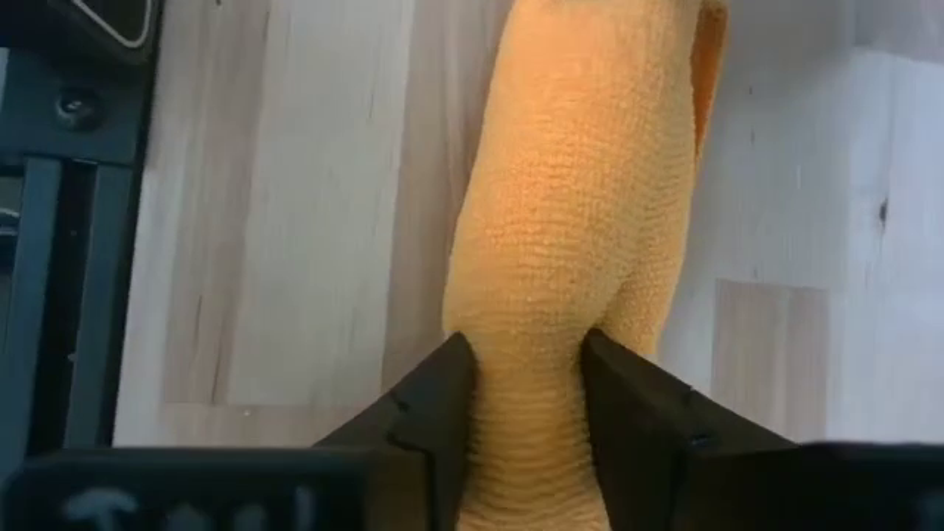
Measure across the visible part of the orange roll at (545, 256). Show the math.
True size ~ 5.1 cm
Edge pixels: (453, 239), (676, 282)
Size in the image = sqrt((676 - 453)**2 + (282 - 239)**2) = 227 px
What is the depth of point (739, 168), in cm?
12.3
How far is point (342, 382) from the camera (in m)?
0.103
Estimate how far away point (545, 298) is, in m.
0.093
